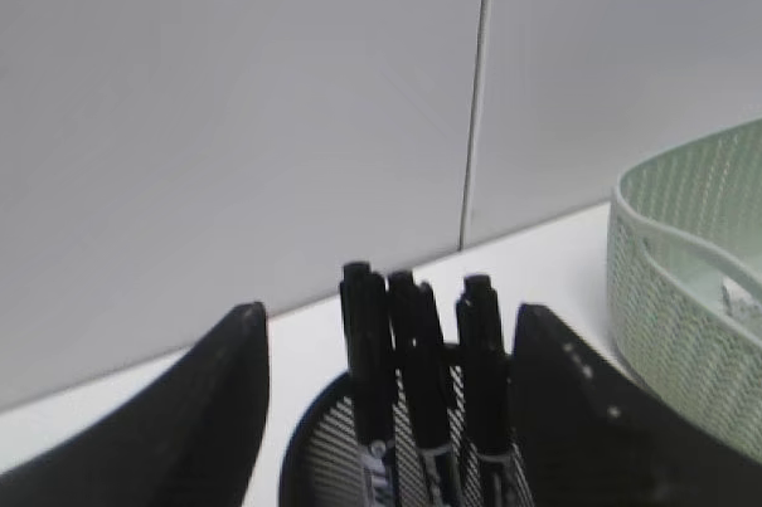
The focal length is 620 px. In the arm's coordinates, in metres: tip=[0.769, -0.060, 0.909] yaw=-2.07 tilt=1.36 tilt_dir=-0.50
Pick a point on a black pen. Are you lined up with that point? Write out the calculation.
Black pen: at (373, 413)
Where the gripper would land if lowered vertically: (379, 503)
Gap right in the picture ≈ -0.002 m
Gap up in the picture ≈ 0.016 m
Picture right, in the arm's axes = (cos(yaw), sin(yaw)) = (cos(-2.07), sin(-2.07)) = (-0.479, -0.878)
Picture up, in the arm's axes = (-sin(yaw), cos(yaw)) = (0.878, -0.479)
Move = gap right × picture right + gap up × picture up = -0.002 × (-0.479, -0.878) + 0.016 × (0.878, -0.479) = (0.015, -0.006) m
Target = tip + move = (0.769, -0.060) + (0.015, -0.006) = (0.784, -0.066) m
Length of the move = √(0.015² + (-0.006)²) = 0.016 m
Lined up (within 0.02 m)? 0.016 < 0.02, so yes
